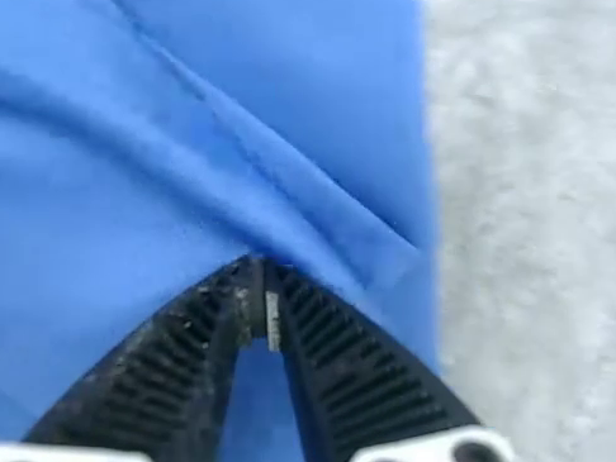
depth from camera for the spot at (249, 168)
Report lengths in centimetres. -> 13.2 cm
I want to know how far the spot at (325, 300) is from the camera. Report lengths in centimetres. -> 11.5 cm
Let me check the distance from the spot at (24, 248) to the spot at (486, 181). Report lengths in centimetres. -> 11.4 cm
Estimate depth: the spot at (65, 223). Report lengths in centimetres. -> 12.5 cm
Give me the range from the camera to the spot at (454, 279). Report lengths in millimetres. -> 165 mm
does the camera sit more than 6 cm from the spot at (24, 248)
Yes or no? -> yes
